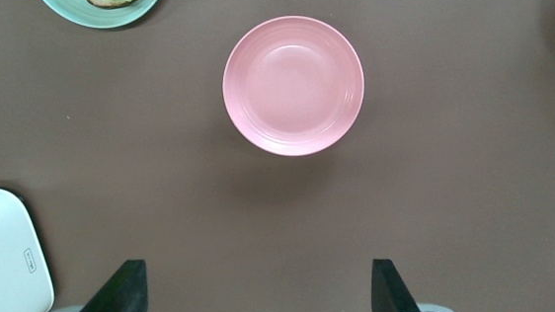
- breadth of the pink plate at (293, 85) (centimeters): 19.6
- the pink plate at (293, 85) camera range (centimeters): 55.8
